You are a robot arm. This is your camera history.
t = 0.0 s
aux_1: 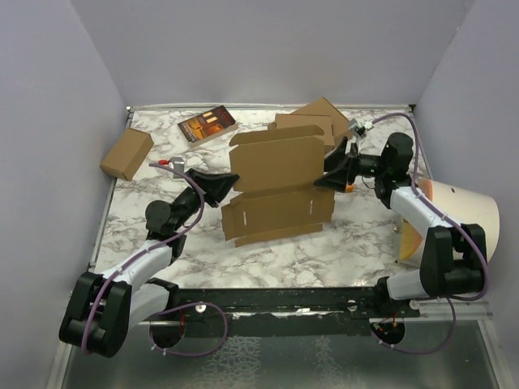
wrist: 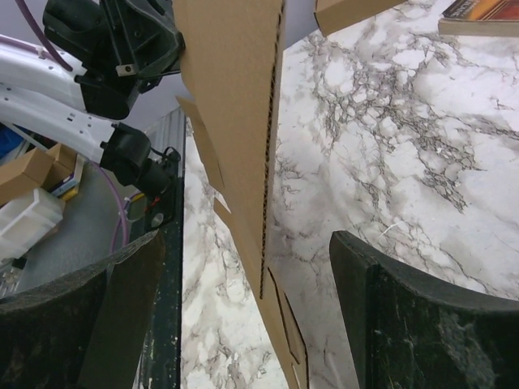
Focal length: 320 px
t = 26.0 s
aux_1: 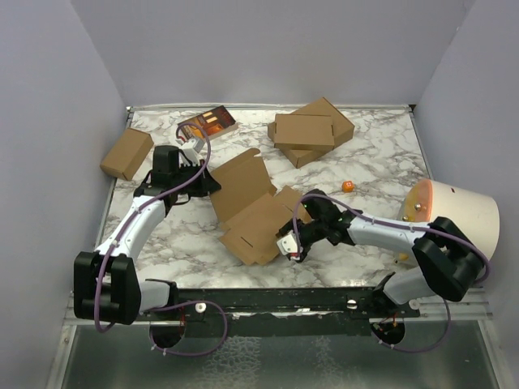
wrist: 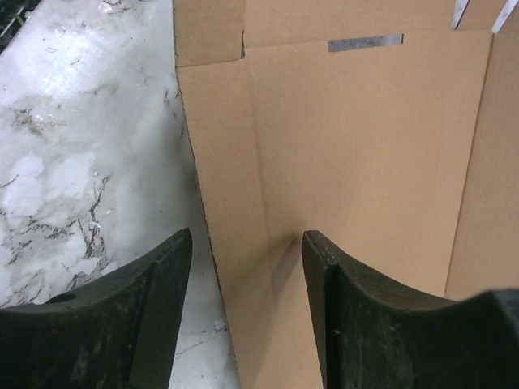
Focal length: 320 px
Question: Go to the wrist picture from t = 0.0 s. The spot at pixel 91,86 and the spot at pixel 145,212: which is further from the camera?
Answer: the spot at pixel 145,212

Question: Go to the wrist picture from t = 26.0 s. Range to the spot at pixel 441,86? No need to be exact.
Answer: 18 centimeters

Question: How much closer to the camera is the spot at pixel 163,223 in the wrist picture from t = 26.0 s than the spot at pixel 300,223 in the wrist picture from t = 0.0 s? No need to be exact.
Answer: 27 centimeters

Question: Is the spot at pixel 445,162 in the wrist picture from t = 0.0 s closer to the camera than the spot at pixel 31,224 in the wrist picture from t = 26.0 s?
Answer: no

